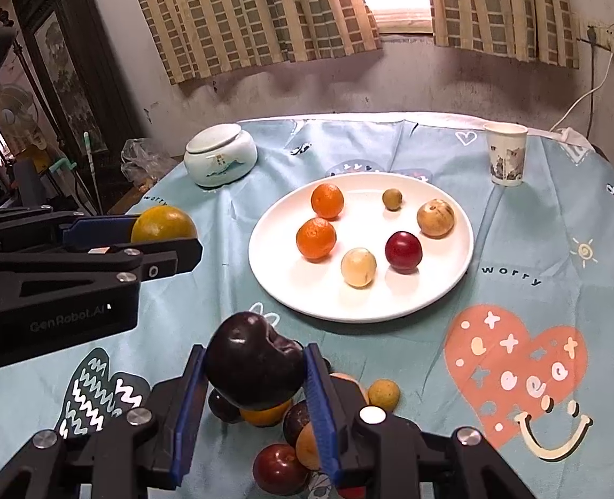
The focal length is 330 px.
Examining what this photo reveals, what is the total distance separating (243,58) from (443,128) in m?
0.87

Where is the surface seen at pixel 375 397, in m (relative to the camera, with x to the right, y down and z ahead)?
(0.056, 0.112, 0.231)

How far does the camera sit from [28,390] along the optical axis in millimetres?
291

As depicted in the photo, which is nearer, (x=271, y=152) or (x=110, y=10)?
(x=271, y=152)

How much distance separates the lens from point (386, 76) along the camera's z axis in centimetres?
100.5

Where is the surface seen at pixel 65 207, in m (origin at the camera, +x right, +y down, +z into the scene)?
(-2.020, -0.399, 2.223)

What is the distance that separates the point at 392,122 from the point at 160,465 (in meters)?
0.67

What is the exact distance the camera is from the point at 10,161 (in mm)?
2165

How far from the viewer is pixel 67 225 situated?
140 millimetres

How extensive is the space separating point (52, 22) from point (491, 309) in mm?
1981

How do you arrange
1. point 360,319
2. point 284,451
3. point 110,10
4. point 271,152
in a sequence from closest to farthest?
point 284,451, point 360,319, point 271,152, point 110,10

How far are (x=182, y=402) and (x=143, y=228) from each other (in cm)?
11.3

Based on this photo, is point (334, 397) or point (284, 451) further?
point (284, 451)

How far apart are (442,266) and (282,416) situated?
218 millimetres

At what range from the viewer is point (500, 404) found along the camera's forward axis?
0.22 meters

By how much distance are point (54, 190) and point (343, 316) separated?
3.32 m

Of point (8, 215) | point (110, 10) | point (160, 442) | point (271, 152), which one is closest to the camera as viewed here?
point (160, 442)

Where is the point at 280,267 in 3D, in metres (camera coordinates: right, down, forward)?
(-0.030, 0.020, 0.374)

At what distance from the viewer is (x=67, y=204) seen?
2.23 metres

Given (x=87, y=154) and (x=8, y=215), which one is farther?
(x=87, y=154)

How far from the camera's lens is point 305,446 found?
188mm

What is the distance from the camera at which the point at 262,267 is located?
356 mm

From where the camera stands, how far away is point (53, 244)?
134 mm
